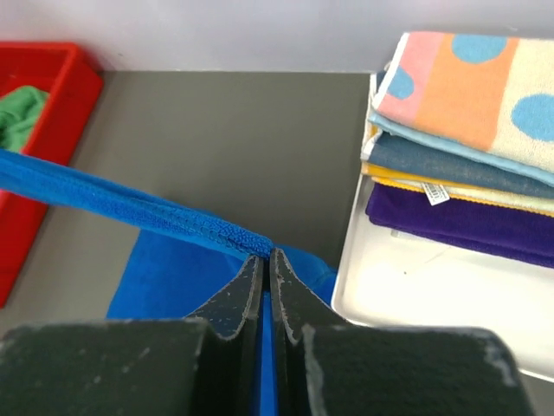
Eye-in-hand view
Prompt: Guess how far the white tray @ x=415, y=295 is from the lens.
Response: Looks like 32.3 cm.

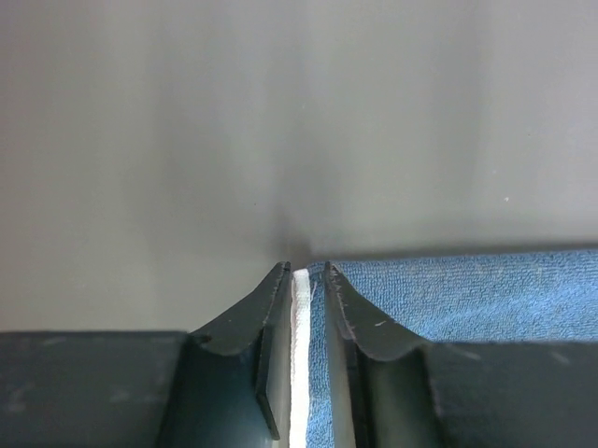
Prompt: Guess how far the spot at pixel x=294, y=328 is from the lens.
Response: Looks like 15.2 cm.

